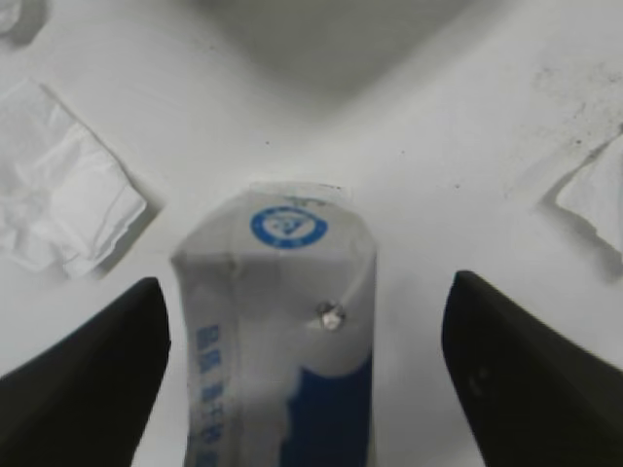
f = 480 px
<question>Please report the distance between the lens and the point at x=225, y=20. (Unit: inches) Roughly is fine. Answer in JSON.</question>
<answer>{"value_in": 7}</answer>
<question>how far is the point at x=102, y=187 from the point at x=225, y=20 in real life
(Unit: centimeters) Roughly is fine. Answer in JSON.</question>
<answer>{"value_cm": 8}</answer>
